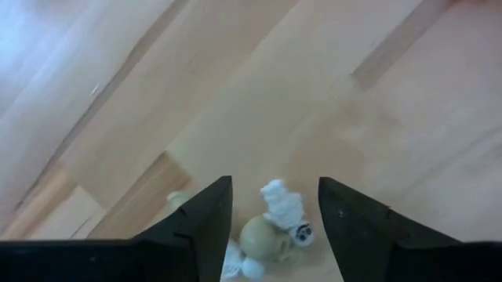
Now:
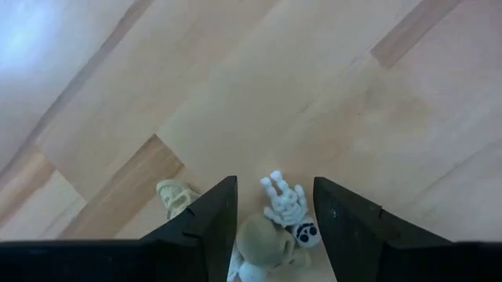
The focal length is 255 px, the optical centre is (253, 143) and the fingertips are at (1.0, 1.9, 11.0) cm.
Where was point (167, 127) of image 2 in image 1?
[175, 144]
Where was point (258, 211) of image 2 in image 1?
[258, 215]
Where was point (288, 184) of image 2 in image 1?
[287, 191]
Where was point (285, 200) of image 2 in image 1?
[284, 205]
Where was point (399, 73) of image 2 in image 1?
[375, 95]
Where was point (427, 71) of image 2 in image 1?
[398, 93]
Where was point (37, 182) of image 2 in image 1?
[61, 196]
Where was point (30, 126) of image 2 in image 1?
[53, 147]
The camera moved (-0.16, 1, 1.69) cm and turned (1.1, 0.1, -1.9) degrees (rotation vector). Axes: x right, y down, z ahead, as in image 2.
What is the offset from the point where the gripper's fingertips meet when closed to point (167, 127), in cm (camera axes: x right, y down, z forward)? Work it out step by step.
Match in image 1: (175, 144)
Lens distortion: small
With the camera's turn undone = (175, 144) rotated by (-1.1, -0.1, 1.9) degrees = (174, 146)
Parallax in y = 146 - 127 = 19 px
Pixels from centre = 146 - 143 = 3 px
Depth = (focal length * move down - pixels from centre * move ahead) / parallax = (255 * 1 - 3 * 1.69) / 19 = (255 - 5.07) / 19 = 249.93 / 19 = 13.2 cm
Right of the camera = (x - centre x) * depth / focal length = (167 - 253) * 13.2 / 255 = -4.5 cm
Down from the camera = (y - centre y) * depth / focal length = (127 - 143) * 13.2 / 255 = -0.8 cm
Offset = (right, down, depth) - fingertips = (-4.5, -0.8, 13.2) - (1.0, 1.9, 11.0) = (-5.5, -2.7, 2.2) cm
Is that point where the fingertips would close? no
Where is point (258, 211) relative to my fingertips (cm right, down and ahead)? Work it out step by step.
Match in image 1: (258, 215)
Lens distortion: small
With the camera's turn undone = (258, 215) rotated by (-1.1, -0.1, 1.9) degrees = (255, 220)
Parallax in y = 220 - 211 = 9 px, too small to triangulate
Estimated depth ≈ 12.0 cm
Right of the camera = (x - centre x) * depth / focal length = (258 - 253) * 12.0 / 255 = 0.2 cm
Down from the camera = (y - centre y) * depth / focal length = (211 - 143) * 12.0 / 255 = 3.2 cm
Offset = (right, down, depth) - fingertips = (0.2, 3.2, 12.0) - (1.0, 1.9, 11.0) = (-0.8, 1.3, 1.0) cm
Is that point where the fingertips would close? maybe
